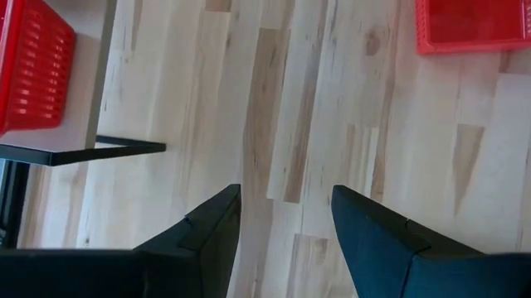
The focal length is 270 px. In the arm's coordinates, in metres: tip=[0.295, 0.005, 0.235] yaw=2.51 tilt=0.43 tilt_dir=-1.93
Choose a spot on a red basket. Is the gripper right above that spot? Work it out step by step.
Red basket: at (37, 38)
Going straight down, the gripper lands at: (299, 178)
Offset right in the picture ≈ -0.188 m
Offset up in the picture ≈ 0.110 m
Picture right, in the arm's axes = (cos(yaw), sin(yaw)) = (cos(2.51), sin(2.51)) = (-0.807, 0.590)
Picture up, in the arm's axes = (-sin(yaw), cos(yaw)) = (-0.590, -0.807)
Move = offset right × picture right + offset up × picture up = -0.188 × (-0.807, 0.590) + 0.110 × (-0.590, -0.807) = (0.087, -0.200) m
New position = tip + move = (0.295, 0.005) + (0.087, -0.200) = (0.382, -0.195) m
Distance to move = √(0.087² + (-0.200)²) = 0.218 m
Lined up (within 0.02 m)? 0.218 ≥ 0.02, so no
